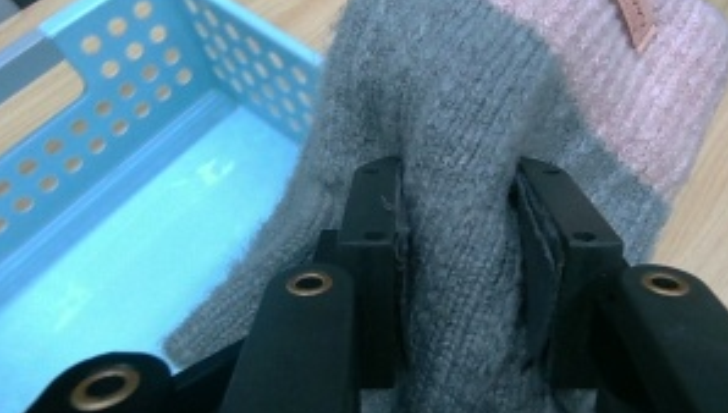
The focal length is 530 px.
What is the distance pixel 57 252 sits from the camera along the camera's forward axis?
292 millimetres

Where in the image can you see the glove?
[458,128]

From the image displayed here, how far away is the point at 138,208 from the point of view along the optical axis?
300mm

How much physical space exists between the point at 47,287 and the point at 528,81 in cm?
27.6

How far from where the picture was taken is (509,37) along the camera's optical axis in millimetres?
100

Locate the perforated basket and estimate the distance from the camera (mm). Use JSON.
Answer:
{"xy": [62, 223], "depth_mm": 297}

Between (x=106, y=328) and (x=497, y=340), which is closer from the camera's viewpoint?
(x=497, y=340)

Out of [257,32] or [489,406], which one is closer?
[489,406]

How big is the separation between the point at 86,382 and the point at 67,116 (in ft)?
0.814

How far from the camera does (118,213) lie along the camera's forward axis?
0.983 ft

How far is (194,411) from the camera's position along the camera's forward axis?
0.067m

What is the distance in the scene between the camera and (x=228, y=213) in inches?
11.58

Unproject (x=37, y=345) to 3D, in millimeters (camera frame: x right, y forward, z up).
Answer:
(-155, 270, -67)

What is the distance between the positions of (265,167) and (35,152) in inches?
4.24

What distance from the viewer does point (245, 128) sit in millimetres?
319

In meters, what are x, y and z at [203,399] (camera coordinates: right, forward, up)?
(-0.020, 0.068, -0.024)

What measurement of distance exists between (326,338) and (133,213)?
26.5 cm

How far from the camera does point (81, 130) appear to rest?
284 millimetres

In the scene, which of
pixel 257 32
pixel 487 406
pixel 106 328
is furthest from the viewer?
pixel 106 328
